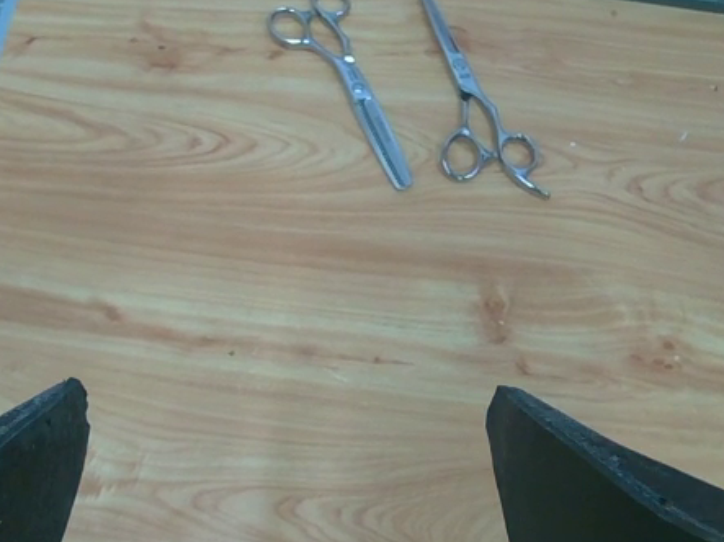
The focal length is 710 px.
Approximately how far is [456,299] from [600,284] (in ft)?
0.26

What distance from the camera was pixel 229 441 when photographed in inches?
14.08

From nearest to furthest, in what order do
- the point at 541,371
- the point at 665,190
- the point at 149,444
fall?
the point at 149,444 → the point at 541,371 → the point at 665,190

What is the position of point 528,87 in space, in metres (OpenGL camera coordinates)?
(0.098, 0.110, -0.443)

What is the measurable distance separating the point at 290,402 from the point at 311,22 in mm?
242

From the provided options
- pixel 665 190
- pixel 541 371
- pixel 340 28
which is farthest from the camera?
pixel 340 28

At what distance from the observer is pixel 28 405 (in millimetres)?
118

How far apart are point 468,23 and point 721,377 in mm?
254

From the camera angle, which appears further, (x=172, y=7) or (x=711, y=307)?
(x=172, y=7)

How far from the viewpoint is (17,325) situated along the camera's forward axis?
37.6 centimetres

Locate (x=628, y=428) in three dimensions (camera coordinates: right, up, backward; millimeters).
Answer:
(135, -81, -369)

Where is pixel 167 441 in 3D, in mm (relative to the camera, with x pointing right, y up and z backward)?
(-102, -89, -356)

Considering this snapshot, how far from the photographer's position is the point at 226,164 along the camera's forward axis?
41.7 centimetres

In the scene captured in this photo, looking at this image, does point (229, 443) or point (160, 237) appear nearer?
point (229, 443)

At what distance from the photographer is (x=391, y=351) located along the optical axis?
379 mm

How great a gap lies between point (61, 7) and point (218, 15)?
0.10 meters

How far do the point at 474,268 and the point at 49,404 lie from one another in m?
0.30

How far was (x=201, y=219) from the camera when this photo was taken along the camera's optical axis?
40.3 cm

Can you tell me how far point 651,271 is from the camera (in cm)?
40.2

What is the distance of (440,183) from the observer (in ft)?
1.37

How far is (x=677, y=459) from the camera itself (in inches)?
14.36

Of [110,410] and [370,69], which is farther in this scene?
[370,69]

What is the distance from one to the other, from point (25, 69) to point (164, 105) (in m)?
0.10
